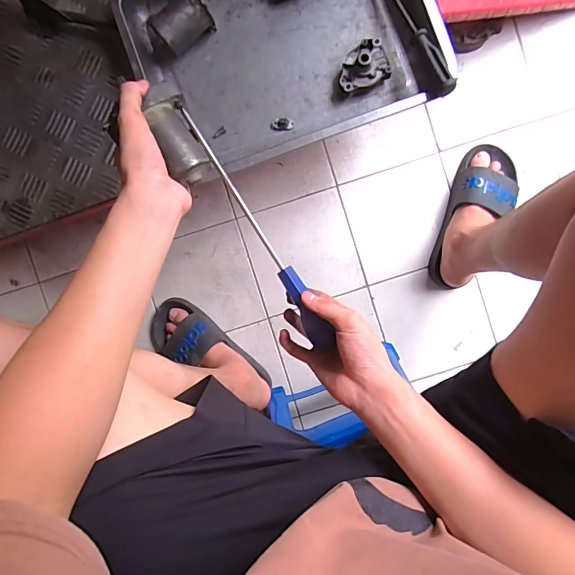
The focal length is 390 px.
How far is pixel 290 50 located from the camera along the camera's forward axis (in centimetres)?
54.8

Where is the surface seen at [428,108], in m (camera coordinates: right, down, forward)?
(0.260, -0.331, 0.725)

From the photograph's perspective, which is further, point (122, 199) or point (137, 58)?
point (137, 58)

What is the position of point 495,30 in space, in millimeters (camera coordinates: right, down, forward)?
(372, -459, 702)

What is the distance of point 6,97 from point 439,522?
2.453 feet

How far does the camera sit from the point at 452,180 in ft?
2.39

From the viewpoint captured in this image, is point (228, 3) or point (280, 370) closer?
point (228, 3)

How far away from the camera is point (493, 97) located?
72.1 centimetres

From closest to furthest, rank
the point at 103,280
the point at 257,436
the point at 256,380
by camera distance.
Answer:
the point at 103,280 < the point at 257,436 < the point at 256,380

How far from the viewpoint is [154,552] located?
33.4 cm

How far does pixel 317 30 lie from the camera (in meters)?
0.55

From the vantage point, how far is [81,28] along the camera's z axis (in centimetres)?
55.9

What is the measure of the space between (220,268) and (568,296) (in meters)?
0.58

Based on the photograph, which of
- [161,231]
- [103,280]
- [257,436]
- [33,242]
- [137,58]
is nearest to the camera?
[103,280]

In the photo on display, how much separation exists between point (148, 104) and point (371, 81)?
30.4 centimetres

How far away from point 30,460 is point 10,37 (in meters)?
0.61

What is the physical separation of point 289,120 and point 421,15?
0.21 metres

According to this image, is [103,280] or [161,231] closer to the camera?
[103,280]

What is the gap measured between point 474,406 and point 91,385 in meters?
0.33

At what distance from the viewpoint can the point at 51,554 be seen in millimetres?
224

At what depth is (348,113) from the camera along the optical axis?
54.3cm

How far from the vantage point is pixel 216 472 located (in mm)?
350

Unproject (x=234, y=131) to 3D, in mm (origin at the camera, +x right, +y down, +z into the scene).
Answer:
(-75, -219, 552)
